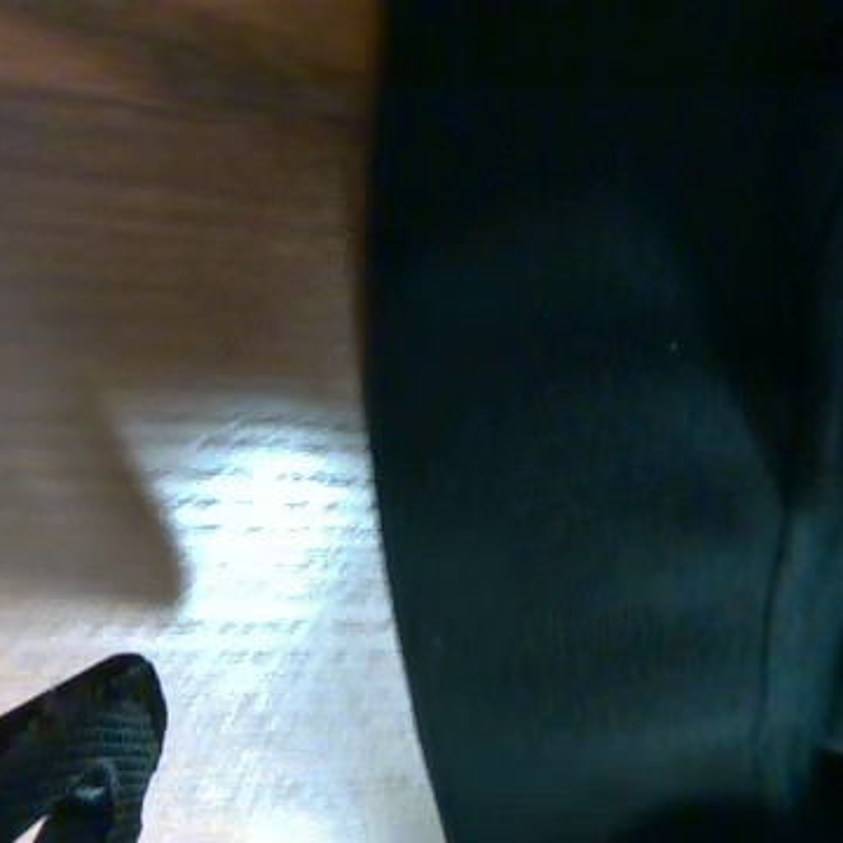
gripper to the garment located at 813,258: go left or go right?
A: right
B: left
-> A
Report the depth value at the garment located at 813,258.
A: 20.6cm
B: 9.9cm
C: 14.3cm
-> B
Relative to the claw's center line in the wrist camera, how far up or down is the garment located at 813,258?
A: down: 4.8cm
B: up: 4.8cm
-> B
